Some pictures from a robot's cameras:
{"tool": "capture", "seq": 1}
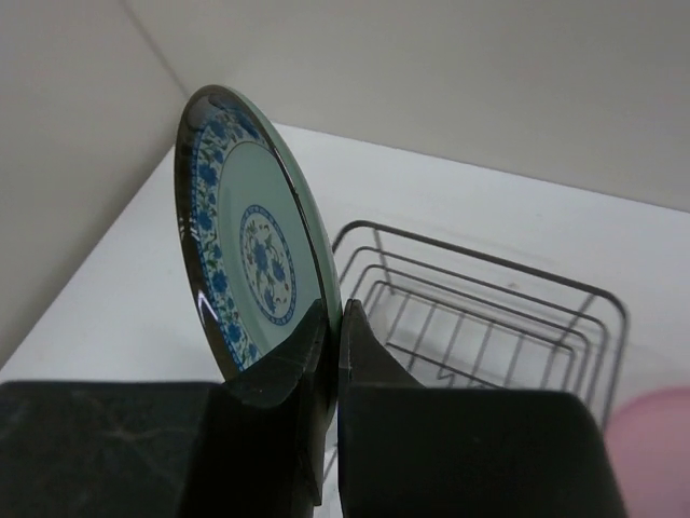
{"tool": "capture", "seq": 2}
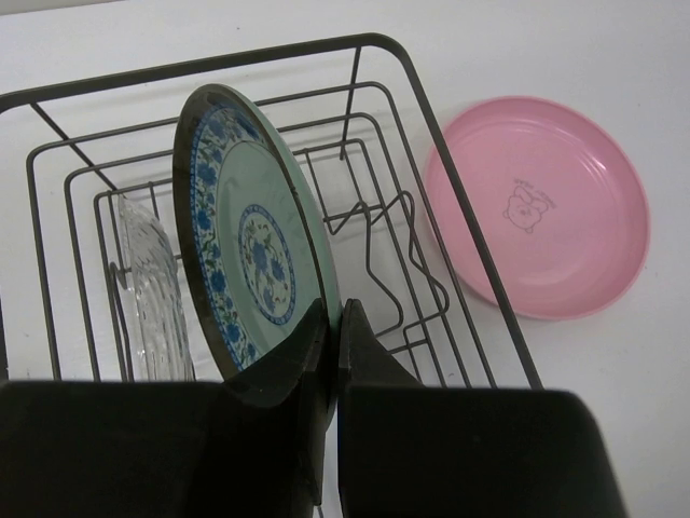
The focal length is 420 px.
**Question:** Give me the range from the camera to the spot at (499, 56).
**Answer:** 41.7 centimetres

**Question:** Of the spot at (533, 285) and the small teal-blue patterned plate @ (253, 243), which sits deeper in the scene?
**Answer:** the spot at (533, 285)

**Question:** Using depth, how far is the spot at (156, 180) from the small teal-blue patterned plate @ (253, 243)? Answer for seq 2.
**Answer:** 19.7 centimetres

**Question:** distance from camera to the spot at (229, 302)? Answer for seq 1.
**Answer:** 22.6 centimetres

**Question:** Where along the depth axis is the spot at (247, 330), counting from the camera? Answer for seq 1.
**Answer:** 21.8 centimetres

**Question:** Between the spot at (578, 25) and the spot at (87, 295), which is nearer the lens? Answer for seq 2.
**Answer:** the spot at (87, 295)

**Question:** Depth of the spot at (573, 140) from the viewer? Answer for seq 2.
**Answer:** 38.6 centimetres

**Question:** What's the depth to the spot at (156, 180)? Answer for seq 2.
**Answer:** 34.1 centimetres

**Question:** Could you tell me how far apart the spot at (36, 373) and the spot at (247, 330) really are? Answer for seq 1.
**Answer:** 49.9 centimetres

